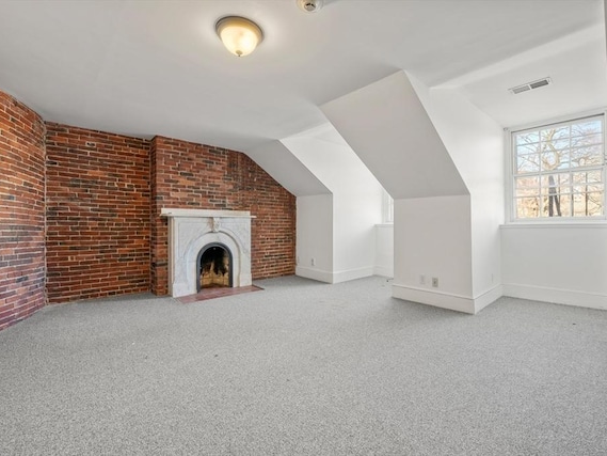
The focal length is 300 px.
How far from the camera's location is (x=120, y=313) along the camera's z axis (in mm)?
3630

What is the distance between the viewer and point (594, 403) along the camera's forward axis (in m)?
1.68

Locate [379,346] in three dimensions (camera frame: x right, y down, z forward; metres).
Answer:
(0.66, 1.02, 2.54)

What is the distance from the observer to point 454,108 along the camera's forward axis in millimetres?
3268

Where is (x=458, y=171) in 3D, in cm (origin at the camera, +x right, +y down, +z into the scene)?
(174, -63, 326)

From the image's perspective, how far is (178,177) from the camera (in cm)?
467

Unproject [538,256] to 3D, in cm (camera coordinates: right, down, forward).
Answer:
(320, 39, 391)

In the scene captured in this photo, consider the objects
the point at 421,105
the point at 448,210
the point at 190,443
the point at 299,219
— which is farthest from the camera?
the point at 299,219

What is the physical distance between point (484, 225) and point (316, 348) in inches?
108

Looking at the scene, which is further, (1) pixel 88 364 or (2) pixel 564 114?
(2) pixel 564 114

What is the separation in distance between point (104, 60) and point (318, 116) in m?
2.19

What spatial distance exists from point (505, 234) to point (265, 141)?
3.89 meters

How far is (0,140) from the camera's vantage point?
122 inches

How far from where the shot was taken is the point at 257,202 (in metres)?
5.68

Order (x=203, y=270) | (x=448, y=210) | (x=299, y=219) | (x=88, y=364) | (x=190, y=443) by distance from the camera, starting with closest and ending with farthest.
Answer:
1. (x=190, y=443)
2. (x=88, y=364)
3. (x=448, y=210)
4. (x=203, y=270)
5. (x=299, y=219)

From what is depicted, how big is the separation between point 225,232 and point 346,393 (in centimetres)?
360

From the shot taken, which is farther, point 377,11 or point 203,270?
point 203,270

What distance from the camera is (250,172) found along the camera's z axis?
557 cm

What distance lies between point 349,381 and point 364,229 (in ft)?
13.4

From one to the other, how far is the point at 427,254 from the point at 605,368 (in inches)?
76.9

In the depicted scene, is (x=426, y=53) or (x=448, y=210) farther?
(x=448, y=210)

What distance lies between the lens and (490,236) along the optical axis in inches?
153

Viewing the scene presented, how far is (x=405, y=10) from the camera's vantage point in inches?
73.0
